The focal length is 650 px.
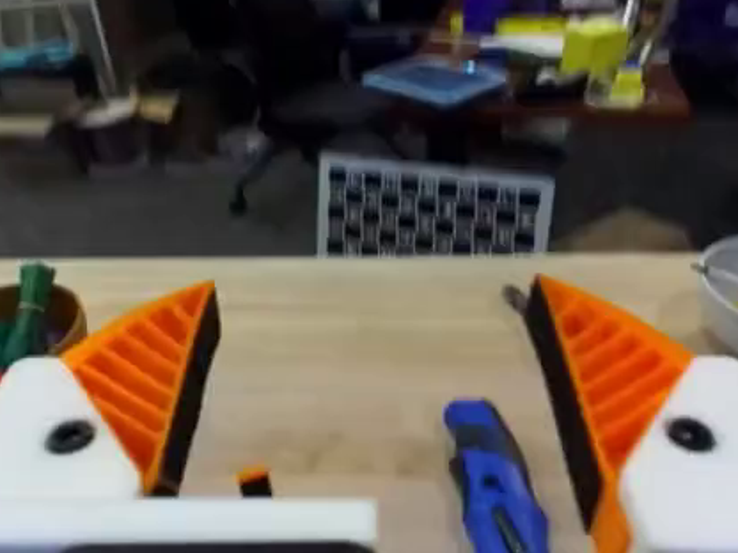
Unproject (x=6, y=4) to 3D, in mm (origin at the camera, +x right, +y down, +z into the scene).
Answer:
(-2139, -1608, 3759)

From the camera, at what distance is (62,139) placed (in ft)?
10.903

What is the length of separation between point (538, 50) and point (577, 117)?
1.180 ft

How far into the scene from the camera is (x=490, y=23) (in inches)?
80.65

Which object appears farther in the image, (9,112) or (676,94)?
(9,112)

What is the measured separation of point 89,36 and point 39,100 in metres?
0.572

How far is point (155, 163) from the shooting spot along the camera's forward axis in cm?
342.7

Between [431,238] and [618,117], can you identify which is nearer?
[618,117]

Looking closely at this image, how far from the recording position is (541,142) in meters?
3.299

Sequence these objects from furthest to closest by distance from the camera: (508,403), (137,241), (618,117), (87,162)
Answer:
(87,162), (137,241), (618,117), (508,403)

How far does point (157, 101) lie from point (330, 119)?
4.533ft

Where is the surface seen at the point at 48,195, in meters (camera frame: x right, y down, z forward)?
(-1.575, -0.398, 3.171)

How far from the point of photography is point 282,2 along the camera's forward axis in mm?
2581

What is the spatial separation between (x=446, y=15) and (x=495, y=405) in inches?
81.79

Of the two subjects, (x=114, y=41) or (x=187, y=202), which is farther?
(x=114, y=41)

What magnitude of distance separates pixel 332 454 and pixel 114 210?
2763 mm

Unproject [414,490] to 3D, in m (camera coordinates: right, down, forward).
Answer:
(0.034, 0.162, 0.498)

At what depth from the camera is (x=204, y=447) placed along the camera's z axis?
54.0 cm

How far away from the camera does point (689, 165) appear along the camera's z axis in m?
3.003

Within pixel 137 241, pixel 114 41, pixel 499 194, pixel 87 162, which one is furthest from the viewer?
pixel 114 41

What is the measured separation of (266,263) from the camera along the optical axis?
0.770 meters

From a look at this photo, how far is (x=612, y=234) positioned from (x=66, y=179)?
2.650m

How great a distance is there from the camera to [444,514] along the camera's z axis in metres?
0.479
